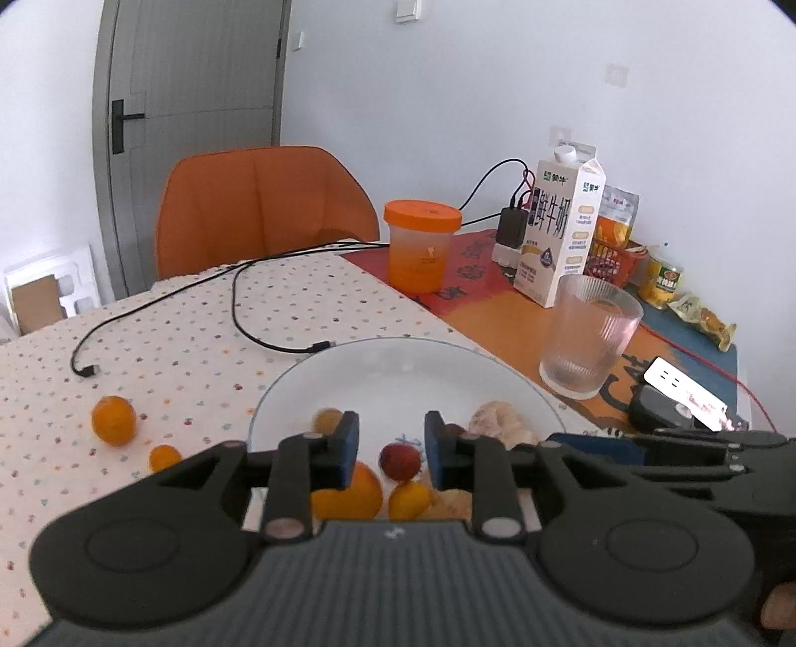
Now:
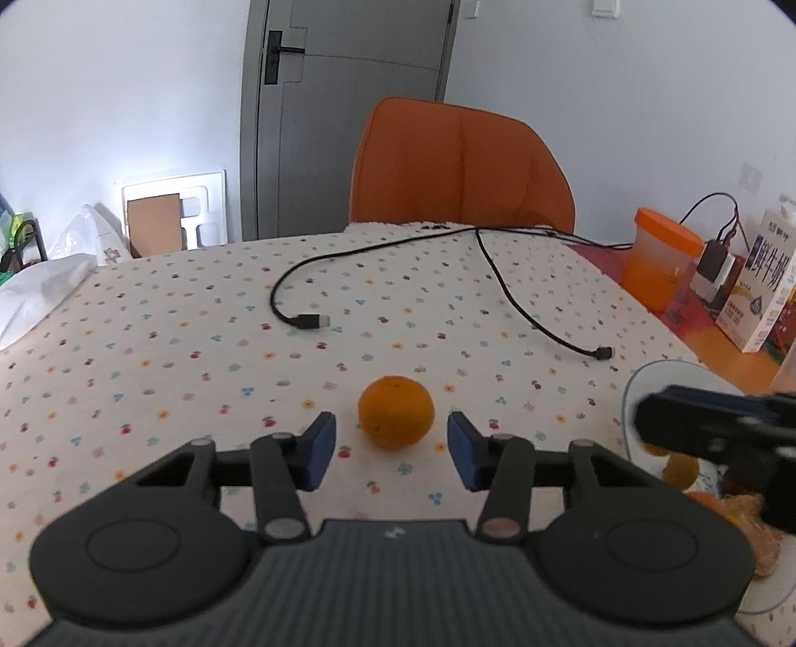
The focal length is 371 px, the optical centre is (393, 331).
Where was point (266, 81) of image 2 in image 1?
[114, 150]
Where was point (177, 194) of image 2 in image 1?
[52, 275]
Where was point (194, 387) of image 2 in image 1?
[24, 427]
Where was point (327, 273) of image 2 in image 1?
[112, 332]
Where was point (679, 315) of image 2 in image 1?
[458, 290]
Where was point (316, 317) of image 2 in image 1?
[92, 367]
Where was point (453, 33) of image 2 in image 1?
[283, 68]
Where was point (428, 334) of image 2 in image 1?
[166, 363]
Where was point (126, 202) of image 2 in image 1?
[10, 290]
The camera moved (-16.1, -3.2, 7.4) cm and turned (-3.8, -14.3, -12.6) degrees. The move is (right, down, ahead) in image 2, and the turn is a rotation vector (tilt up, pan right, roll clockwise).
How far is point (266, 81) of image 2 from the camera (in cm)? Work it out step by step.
Match in image 1: (114, 150)
Lens distortion: too large to triangulate
Depth ≈ 113.5 cm
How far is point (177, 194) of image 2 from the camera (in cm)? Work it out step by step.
Match in image 1: (52, 275)
Lens distortion: too large to triangulate
Depth ≈ 122.5 cm
